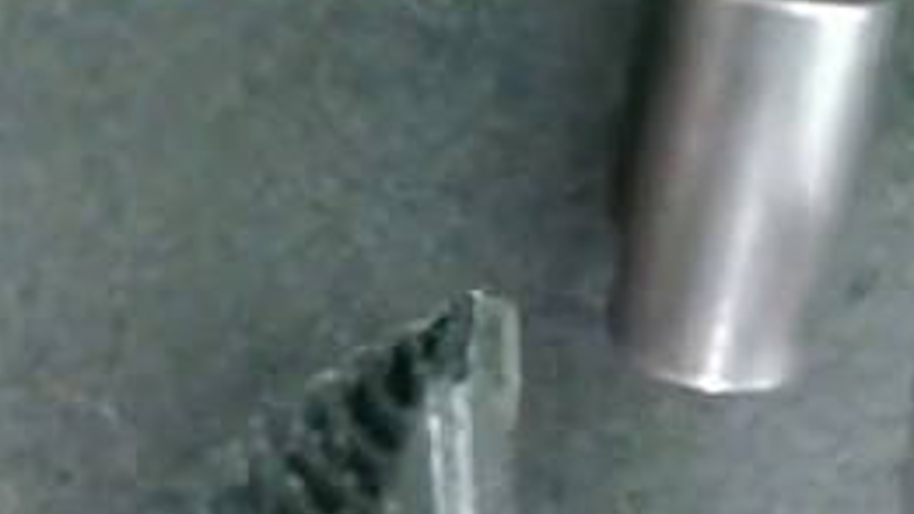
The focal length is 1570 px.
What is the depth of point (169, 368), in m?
0.149
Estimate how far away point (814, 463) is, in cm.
15.4
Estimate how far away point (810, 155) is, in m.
0.124
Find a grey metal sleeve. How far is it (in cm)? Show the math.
Pixel: (751, 159)
Edges: (634, 138), (849, 187)
Size in pixels = √((849 − 634)² + (187 − 138)²) = 221 px
Real size ≈ 1.8 cm
Distance from the camera = focal length × real size / size in pixels = 1570 × 1.8 / 221 = 12.8 cm
